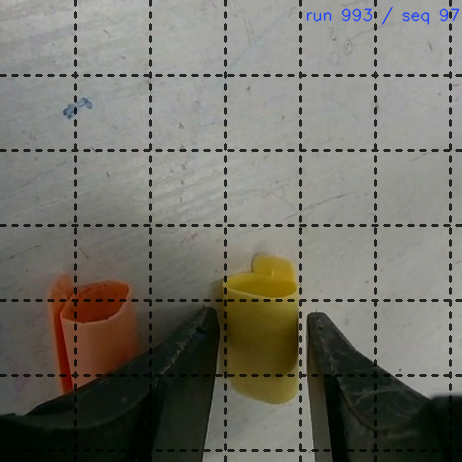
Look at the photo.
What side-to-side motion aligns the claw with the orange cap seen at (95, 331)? 36 millimeters left
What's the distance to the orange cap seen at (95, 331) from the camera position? roughly 110 millimeters
